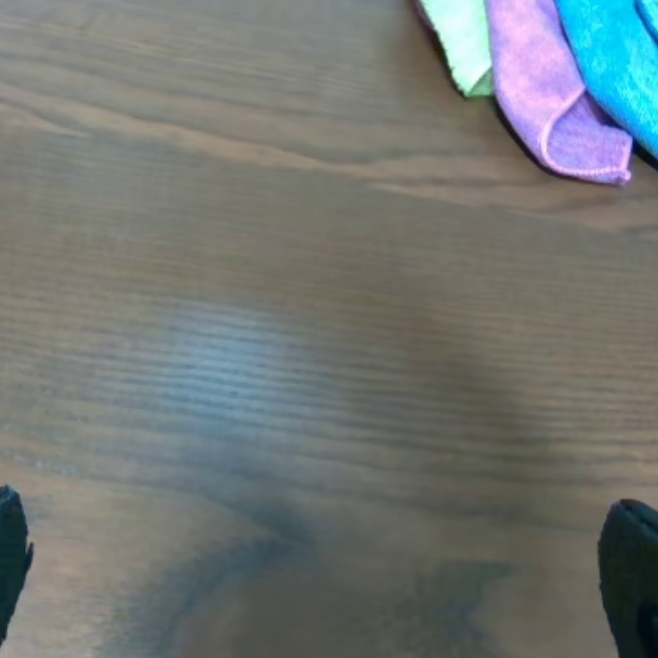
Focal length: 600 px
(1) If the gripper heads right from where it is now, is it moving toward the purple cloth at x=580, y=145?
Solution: yes
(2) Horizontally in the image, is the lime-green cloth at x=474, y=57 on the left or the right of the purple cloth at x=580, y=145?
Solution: left
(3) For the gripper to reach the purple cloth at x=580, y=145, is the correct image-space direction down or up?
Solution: up
